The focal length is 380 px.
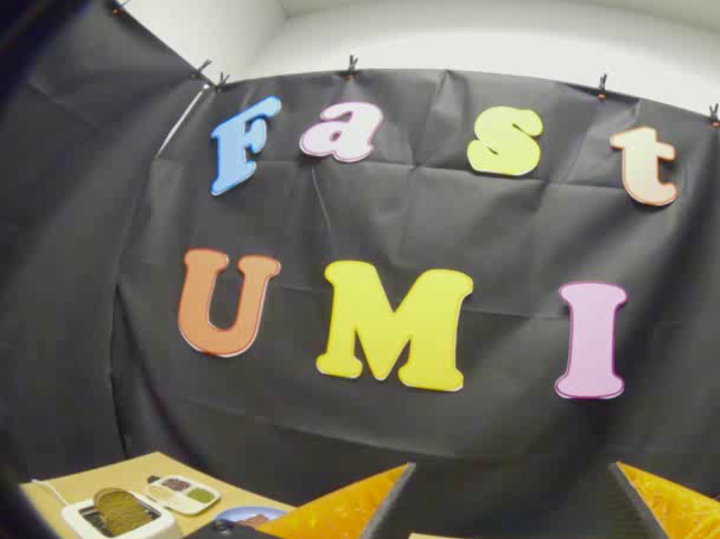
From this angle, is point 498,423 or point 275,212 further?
point 275,212

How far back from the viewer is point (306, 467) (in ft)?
2.851

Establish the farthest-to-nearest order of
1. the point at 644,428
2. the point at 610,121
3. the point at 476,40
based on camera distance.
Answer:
the point at 476,40 > the point at 610,121 > the point at 644,428

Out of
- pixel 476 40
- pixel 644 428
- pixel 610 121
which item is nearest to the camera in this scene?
pixel 644 428

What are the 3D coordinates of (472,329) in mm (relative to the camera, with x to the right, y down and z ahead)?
(258, 161, 848)

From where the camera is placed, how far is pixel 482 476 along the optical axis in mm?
746

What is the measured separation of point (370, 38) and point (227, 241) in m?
0.977

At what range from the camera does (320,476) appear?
85.2 centimetres

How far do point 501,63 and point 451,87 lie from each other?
0.695 feet

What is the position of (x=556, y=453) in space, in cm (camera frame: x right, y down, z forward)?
(42.1, 50.0, 70.8)

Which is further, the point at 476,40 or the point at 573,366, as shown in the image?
the point at 476,40

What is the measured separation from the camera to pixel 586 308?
75.6cm

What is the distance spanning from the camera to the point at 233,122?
125.1 cm

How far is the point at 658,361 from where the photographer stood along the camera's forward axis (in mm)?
665

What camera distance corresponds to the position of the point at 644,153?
806 millimetres

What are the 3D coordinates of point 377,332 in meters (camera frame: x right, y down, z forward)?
(0.040, 0.171, 0.917)

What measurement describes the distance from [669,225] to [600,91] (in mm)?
562

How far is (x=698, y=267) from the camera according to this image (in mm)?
668

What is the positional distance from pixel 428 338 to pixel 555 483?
0.522 m

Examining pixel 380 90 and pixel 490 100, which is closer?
pixel 490 100

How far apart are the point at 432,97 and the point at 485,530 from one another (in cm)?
138.4

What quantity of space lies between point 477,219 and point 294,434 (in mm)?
780

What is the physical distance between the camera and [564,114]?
3.019 ft
